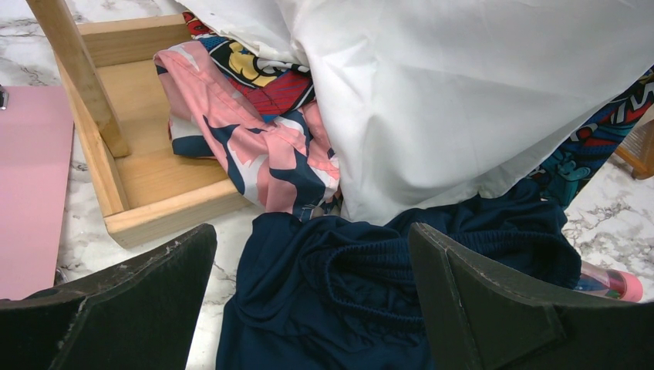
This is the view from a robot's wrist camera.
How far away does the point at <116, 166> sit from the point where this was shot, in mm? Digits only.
344
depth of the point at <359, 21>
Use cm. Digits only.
30.5
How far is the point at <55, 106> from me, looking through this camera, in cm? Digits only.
35.5
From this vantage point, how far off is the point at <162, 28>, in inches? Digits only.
14.8
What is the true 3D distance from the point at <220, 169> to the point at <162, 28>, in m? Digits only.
0.176
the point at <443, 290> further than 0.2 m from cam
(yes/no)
no
